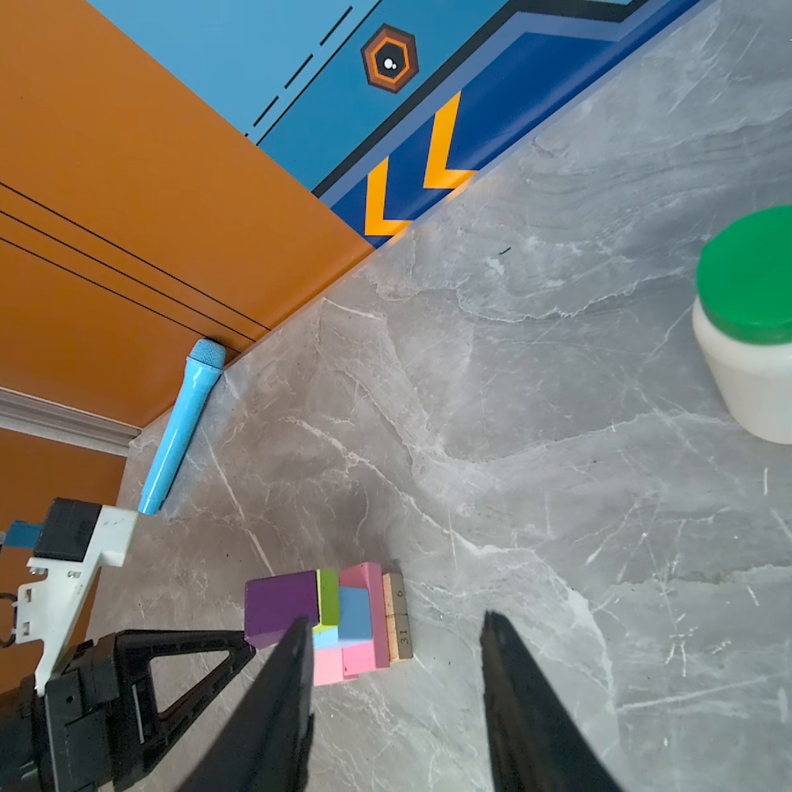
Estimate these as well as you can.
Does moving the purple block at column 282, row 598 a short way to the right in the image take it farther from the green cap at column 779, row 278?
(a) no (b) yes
a
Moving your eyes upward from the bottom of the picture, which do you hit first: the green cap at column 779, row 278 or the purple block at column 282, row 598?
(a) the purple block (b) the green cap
a
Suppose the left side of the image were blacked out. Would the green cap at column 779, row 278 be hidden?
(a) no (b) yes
a
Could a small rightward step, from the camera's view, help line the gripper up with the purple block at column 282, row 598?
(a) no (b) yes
a
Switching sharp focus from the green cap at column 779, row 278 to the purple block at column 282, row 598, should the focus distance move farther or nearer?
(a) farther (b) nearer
a
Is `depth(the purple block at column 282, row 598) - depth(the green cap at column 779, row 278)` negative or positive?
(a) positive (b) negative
a
